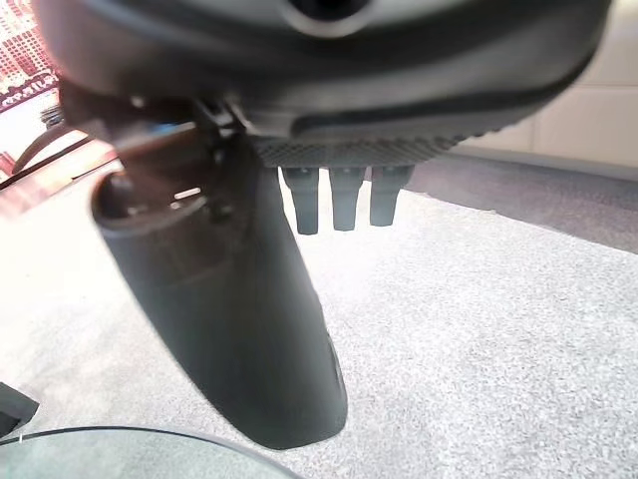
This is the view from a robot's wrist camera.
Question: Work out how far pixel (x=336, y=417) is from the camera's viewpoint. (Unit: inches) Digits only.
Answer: 3.8

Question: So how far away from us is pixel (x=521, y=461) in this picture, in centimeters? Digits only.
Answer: 34.0

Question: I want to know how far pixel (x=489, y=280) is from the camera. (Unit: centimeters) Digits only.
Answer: 52.8

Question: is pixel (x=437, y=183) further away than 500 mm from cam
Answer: Yes

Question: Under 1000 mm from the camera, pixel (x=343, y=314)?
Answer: Yes

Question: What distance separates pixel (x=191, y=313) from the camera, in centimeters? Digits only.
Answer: 6.6

